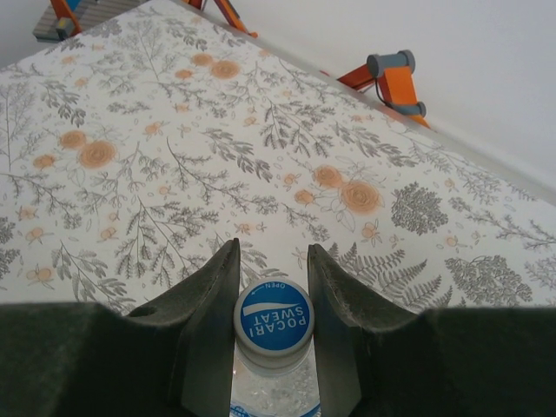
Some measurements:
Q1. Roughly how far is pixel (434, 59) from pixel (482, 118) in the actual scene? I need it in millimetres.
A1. It's about 88 millimetres.

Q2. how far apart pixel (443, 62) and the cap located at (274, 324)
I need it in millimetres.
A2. It's about 380 millimetres.

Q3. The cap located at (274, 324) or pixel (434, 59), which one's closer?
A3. Pretty sure it's the cap located at (274, 324).

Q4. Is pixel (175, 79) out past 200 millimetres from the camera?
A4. Yes

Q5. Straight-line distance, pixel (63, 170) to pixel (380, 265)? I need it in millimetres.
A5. ~344 millimetres

